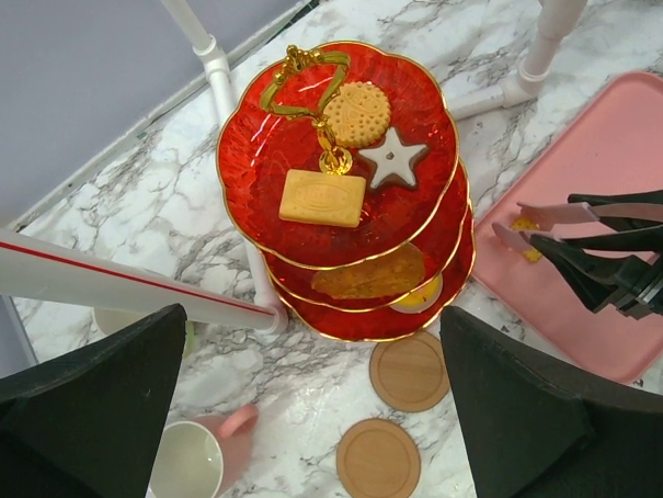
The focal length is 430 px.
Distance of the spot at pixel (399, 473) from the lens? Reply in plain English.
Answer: The camera sees the spot at pixel (399, 473) at a depth of 44.7 cm.
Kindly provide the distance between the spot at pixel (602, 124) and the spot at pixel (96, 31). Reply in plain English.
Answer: The spot at pixel (96, 31) lies at a distance from the spot at pixel (602, 124) of about 59.1 cm.
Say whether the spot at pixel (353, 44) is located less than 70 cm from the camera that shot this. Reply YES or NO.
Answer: YES
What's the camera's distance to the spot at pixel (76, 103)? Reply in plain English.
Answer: The spot at pixel (76, 103) has a depth from the camera of 55.5 cm.
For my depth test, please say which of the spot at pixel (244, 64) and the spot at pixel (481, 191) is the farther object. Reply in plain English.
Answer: Between the spot at pixel (244, 64) and the spot at pixel (481, 191), the object deeper in the scene is the spot at pixel (244, 64).
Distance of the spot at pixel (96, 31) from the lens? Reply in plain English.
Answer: In this image, the depth of the spot at pixel (96, 31) is roughly 49.7 cm.
